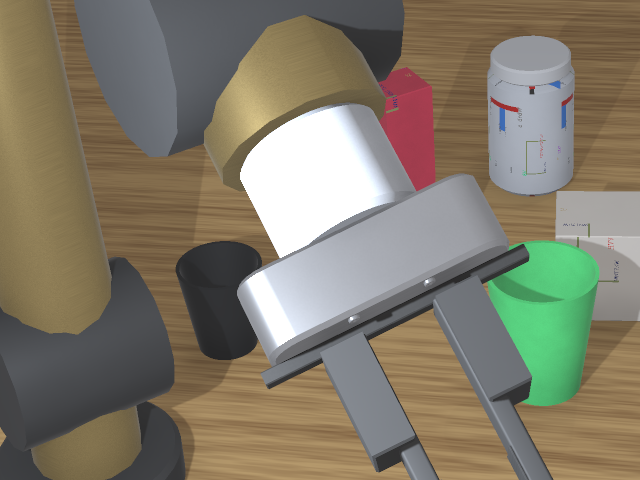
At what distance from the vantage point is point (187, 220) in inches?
60.82

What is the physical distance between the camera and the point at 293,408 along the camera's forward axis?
4.304ft

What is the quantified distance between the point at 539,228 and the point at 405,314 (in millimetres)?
805

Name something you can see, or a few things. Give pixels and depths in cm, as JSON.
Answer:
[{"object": "jar", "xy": [531, 115], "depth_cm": 148.5}]

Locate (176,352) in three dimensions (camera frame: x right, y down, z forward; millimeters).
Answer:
(-115, 90, 1381)

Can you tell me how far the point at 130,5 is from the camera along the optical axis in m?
0.711

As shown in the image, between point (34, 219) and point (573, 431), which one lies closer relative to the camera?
point (34, 219)

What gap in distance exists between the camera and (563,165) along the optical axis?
152.5 centimetres

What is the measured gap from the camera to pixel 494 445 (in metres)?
1.260

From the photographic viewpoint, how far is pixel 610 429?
1.266 m

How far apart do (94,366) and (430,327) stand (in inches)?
13.40

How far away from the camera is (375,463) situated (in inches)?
27.11

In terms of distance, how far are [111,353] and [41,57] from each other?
0.207 m

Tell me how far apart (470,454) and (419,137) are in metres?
0.256

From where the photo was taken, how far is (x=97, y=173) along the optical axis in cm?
162.5

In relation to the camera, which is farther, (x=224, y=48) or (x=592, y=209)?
(x=592, y=209)

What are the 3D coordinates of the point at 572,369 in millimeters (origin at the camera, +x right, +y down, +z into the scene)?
(187, 96, 1278)

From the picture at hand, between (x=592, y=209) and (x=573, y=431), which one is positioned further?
(x=592, y=209)
